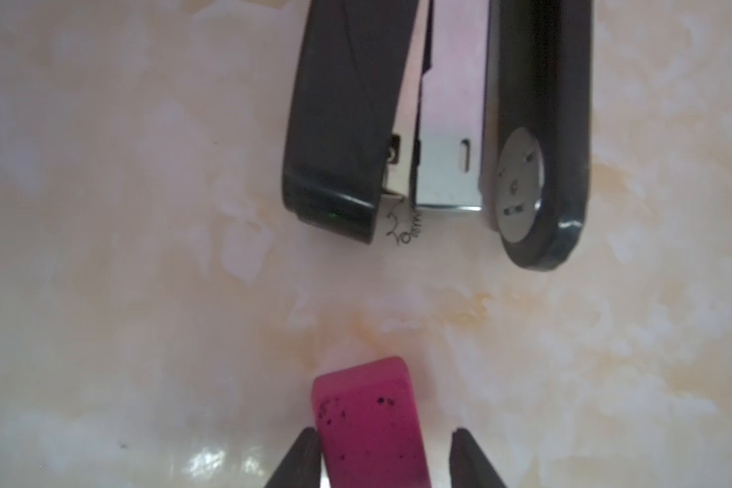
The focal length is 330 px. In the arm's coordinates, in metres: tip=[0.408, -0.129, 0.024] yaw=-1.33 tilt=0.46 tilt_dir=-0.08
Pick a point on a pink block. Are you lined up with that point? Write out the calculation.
Pink block: at (368, 476)
Where the gripper would land: (385, 444)
Error right in the picture: about -0.005 m
Error up in the picture: about -0.008 m
Picture right, in the arm's axes = (cos(yaw), sin(yaw)) = (cos(-1.33), sin(-1.33)) = (0.238, -0.971)
Picture up, in the arm's axes = (-sin(yaw), cos(yaw)) = (0.971, 0.238)
Move = error right * picture right + error up * picture up = -0.005 * (0.238, -0.971) + (-0.008) * (0.971, 0.238) = (-0.009, 0.003) m
New position = tip + move = (0.408, -0.129) + (-0.009, 0.003) = (0.399, -0.126) m
Distance to move = sqrt((-0.009)^2 + 0.003^2) = 0.009 m
Lined up (within 0.02 m)? 0.009 < 0.02, so yes
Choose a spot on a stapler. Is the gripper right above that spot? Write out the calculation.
Stapler: at (346, 117)
Where the gripper would land: (385, 444)
Error right in the picture: about -0.011 m
Error up in the picture: about 0.082 m
Picture right, in the arm's axes = (cos(yaw), sin(yaw)) = (cos(-1.33), sin(-1.33)) = (0.238, -0.971)
Picture up, in the arm's axes = (-sin(yaw), cos(yaw)) = (0.971, 0.238)
Move = error right * picture right + error up * picture up = -0.011 * (0.238, -0.971) + 0.082 * (0.971, 0.238) = (0.077, 0.030) m
New position = tip + move = (0.408, -0.129) + (0.077, 0.030) = (0.485, -0.099) m
Distance to move = sqrt(0.077^2 + 0.030^2) = 0.083 m
Lined up (within 0.02 m)? 0.083 >= 0.02, so no
